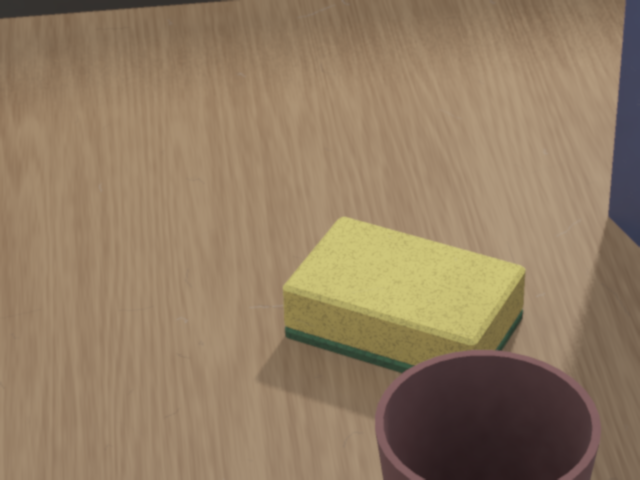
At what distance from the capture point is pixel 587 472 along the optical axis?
0.680m

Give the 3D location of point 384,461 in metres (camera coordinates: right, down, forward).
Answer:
(0.022, 0.077, 0.686)

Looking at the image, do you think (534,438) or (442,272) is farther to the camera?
(442,272)

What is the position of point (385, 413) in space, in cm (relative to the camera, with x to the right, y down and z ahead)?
(2.3, 6.2, 70.1)

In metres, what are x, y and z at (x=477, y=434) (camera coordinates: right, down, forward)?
(0.059, 0.073, 0.741)

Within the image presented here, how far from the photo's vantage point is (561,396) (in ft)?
2.345

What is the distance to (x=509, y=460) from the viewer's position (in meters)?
0.744

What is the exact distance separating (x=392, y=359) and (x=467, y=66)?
260mm

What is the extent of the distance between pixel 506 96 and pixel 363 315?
0.771 ft

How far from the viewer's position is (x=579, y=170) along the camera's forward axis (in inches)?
39.34

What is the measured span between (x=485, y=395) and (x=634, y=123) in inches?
9.20

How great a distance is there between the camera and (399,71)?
107.9 centimetres

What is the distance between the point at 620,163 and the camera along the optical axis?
0.941m

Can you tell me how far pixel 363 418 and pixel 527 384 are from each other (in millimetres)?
143

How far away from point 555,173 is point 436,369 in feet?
0.977

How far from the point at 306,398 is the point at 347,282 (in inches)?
2.21

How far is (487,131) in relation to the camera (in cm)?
102.9

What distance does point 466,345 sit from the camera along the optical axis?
84.7 centimetres

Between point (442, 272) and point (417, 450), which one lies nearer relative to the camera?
point (417, 450)

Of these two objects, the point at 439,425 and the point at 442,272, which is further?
the point at 442,272

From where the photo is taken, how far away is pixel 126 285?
93.1 centimetres
